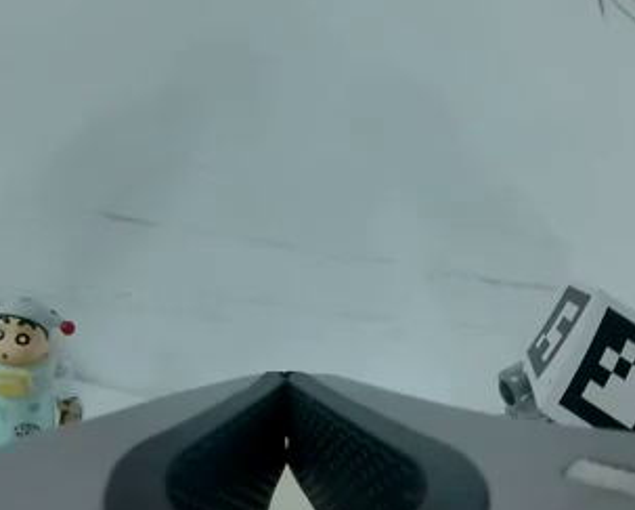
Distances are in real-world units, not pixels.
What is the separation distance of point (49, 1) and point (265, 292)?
771 millimetres

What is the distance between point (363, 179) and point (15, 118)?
2.284ft

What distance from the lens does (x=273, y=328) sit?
1.829ft

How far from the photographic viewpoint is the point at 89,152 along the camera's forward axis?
460 mm

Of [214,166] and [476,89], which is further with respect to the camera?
[476,89]

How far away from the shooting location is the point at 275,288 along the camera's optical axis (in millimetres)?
553

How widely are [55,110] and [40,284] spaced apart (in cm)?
33.3

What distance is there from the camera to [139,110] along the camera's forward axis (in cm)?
47.3

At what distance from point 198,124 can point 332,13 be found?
360mm

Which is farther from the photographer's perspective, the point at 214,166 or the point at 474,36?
the point at 474,36

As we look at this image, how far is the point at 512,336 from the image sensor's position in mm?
680

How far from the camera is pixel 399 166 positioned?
58.7cm

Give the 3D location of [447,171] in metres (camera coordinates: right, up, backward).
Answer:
(0.267, 0.165, -0.611)

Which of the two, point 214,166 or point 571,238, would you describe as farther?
point 571,238

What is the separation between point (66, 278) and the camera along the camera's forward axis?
0.470 m

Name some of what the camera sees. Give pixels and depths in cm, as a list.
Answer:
- cartoon figurine [28, 368]: 22.2 cm

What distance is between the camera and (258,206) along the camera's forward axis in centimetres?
53.5

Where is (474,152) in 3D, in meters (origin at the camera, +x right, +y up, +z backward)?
(0.339, 0.211, -0.623)
